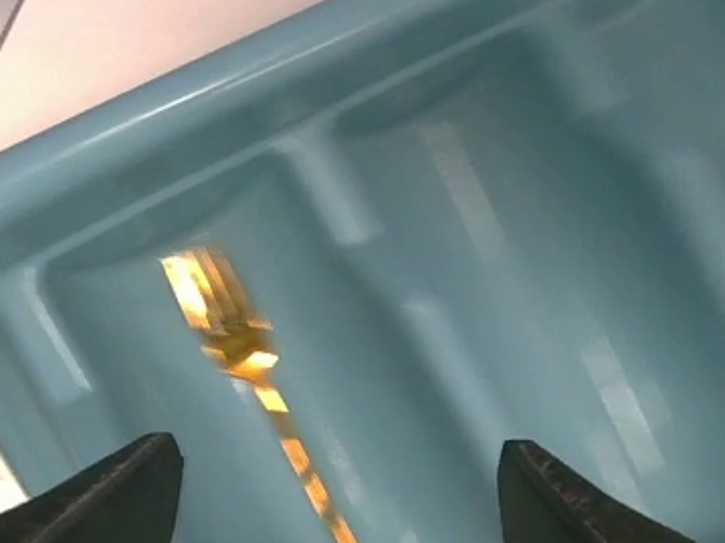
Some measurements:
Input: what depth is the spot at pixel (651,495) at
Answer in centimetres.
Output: 34.4 cm.
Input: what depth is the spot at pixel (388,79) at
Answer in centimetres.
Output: 32.1 cm.
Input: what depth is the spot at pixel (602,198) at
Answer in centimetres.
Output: 33.9 cm.
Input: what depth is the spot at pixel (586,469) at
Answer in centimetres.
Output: 34.3 cm.
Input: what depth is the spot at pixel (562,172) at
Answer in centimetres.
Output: 35.0 cm.
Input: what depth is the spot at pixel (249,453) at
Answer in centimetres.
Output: 32.2 cm.
